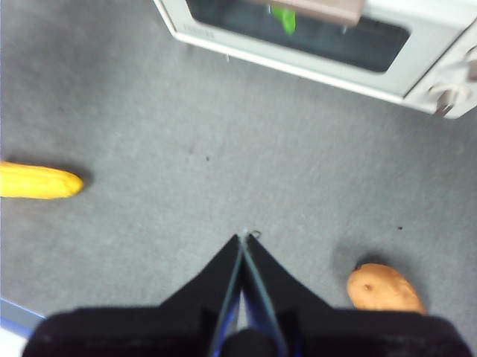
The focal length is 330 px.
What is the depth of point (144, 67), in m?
0.458
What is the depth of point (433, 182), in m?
0.400
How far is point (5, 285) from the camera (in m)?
0.424
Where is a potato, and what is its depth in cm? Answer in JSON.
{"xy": [376, 286], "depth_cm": 33.9}
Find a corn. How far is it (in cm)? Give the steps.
Pixel: (28, 181)
Edge pixels: (40, 198), (41, 166)
Size in the image = √((41 − 40)² + (198 − 166)²) = 32 px
Physical size ≈ 3.9 cm
Distance = focal length × physical size / size in the image = 330 × 3.9 / 32 = 40.2 cm
